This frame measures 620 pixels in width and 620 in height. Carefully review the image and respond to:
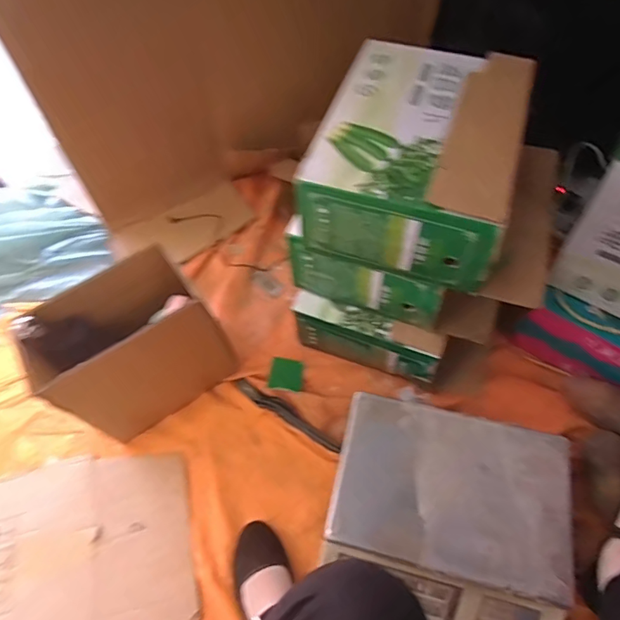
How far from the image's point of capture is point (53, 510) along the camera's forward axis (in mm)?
779

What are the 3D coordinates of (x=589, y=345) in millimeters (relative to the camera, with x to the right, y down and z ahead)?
(477, 61, 785)

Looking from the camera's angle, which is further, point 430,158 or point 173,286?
point 173,286

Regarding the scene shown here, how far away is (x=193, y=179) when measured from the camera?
3.692 ft

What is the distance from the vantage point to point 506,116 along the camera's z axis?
62.3cm

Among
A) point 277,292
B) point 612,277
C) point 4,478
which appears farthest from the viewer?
point 277,292

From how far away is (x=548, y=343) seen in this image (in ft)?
2.777

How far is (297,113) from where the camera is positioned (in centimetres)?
102.7

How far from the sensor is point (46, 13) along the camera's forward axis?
96.3cm

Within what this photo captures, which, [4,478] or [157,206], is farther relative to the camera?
[157,206]

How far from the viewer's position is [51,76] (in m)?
1.027

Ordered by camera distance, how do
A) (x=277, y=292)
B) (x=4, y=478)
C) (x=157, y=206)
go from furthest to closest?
(x=157, y=206)
(x=277, y=292)
(x=4, y=478)

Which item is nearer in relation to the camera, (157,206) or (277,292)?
(277,292)

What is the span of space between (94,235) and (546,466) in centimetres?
105.6

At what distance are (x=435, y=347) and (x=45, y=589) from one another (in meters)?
0.729

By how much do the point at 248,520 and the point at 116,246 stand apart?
2.290 ft

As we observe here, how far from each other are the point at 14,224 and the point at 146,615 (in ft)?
2.925

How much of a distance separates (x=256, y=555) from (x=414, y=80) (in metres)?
0.770

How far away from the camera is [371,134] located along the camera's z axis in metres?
0.620

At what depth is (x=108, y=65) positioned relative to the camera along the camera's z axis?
3.399 feet

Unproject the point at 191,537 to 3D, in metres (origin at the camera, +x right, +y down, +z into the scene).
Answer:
(-0.194, 0.374, 0.757)

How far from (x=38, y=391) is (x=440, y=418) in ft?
1.934

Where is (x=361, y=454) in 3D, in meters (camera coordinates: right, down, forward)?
(0.078, 0.220, 0.702)
